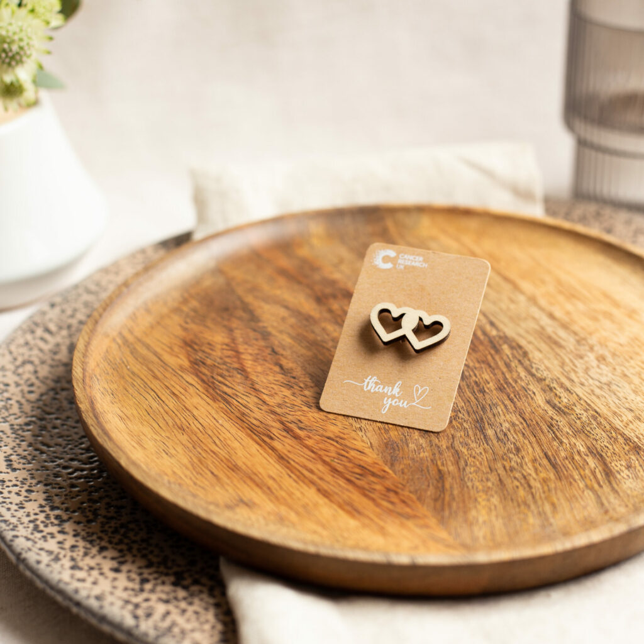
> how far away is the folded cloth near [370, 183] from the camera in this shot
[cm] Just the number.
67.6
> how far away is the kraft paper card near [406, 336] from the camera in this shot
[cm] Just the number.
49.0
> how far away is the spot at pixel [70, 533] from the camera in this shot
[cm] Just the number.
45.6
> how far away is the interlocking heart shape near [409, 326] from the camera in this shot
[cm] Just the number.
49.2
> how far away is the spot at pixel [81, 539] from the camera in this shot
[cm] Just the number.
45.3
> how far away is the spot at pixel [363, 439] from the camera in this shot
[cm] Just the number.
47.4
